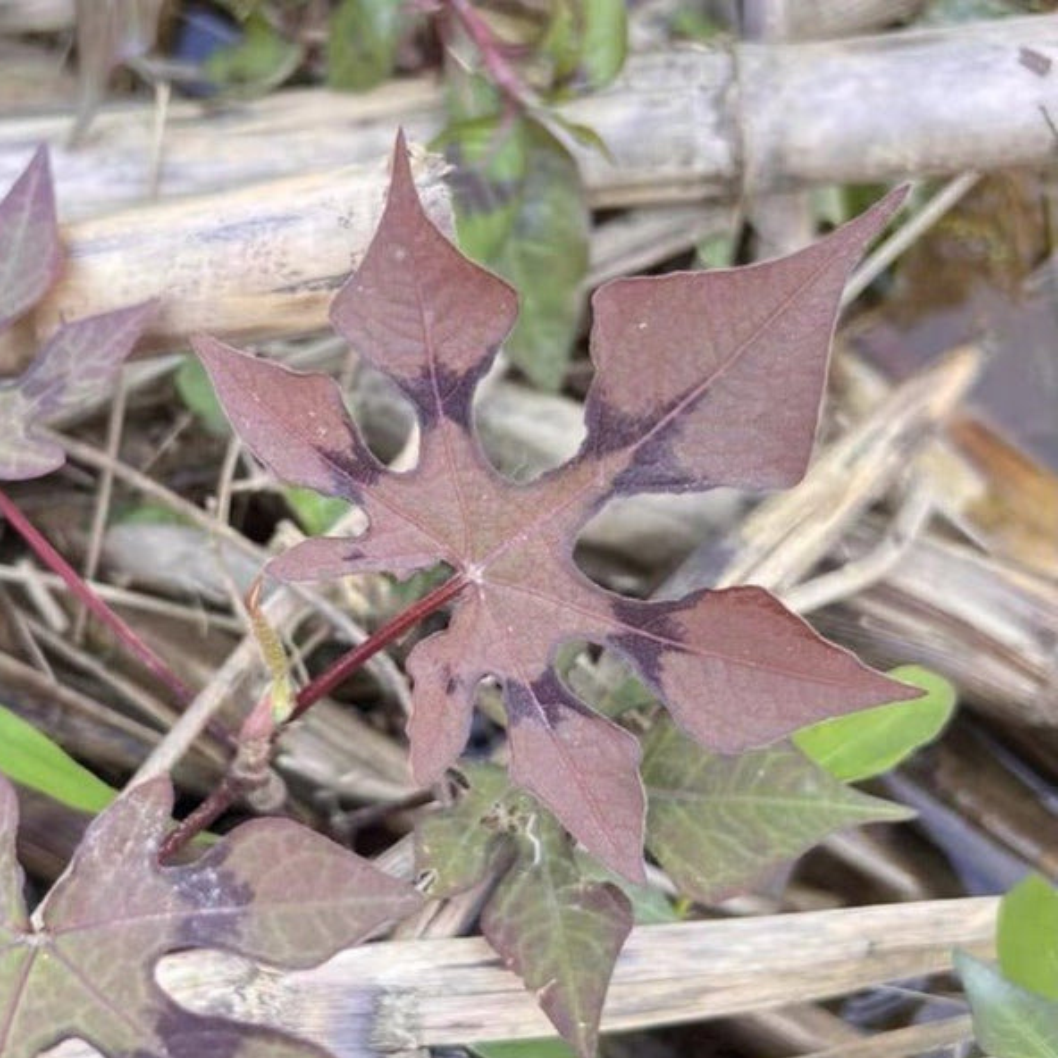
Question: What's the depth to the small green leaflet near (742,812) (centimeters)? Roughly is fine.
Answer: Approximately 28 cm.

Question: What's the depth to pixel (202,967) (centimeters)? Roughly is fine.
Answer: Approximately 29 cm.

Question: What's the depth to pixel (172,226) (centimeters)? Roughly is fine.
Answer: Approximately 32 cm.

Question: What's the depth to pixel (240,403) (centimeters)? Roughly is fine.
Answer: Approximately 26 cm.

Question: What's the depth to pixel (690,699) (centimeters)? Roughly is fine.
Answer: Approximately 25 cm.

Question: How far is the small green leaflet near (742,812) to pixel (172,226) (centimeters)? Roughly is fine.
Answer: Close to 11 cm.

